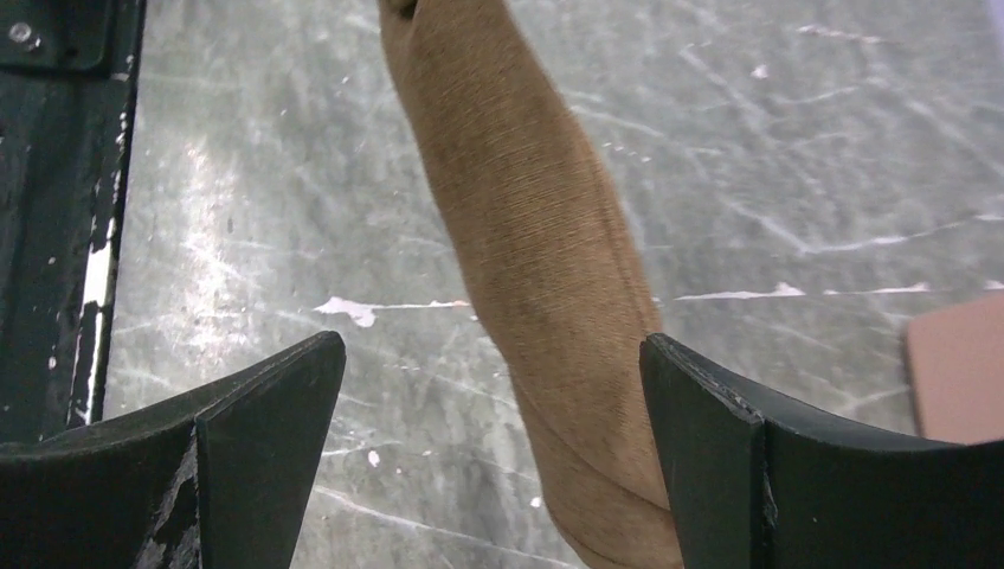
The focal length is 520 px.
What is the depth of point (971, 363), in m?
0.322
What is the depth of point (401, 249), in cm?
31.2
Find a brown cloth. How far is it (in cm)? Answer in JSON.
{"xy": [525, 192], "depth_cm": 16.0}
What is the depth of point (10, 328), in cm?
25.7
